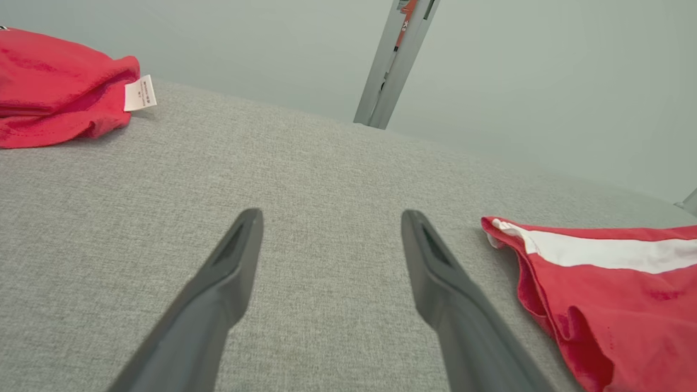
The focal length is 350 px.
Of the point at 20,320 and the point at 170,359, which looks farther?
the point at 20,320

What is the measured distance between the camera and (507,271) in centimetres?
26.3

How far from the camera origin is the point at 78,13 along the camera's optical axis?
53.6 centimetres

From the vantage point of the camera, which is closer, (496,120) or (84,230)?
(84,230)

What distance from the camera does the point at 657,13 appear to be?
26.71 inches

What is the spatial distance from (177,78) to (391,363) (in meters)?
0.642

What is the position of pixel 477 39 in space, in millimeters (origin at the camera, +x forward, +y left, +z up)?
(666, -243, 296)

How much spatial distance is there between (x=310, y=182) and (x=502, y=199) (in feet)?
0.661

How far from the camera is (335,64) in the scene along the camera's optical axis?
0.653 m

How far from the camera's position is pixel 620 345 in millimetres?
199

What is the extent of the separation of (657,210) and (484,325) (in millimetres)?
598

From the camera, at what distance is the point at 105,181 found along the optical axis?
211 mm

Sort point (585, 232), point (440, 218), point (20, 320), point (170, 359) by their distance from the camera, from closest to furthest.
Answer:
point (170, 359), point (20, 320), point (440, 218), point (585, 232)

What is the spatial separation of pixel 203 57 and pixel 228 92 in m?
0.075

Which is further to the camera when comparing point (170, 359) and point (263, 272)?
point (263, 272)

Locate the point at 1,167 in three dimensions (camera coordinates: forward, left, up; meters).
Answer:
(0.195, 0.221, 0.019)

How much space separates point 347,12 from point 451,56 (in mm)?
219

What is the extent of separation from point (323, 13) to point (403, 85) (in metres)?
0.207

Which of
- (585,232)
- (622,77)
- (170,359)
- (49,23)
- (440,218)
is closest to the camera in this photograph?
(170,359)

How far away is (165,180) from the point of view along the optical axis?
0.228m

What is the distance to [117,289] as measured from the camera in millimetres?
160

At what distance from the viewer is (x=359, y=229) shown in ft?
0.819

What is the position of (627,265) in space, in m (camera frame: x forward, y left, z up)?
(0.289, -0.227, -0.057)
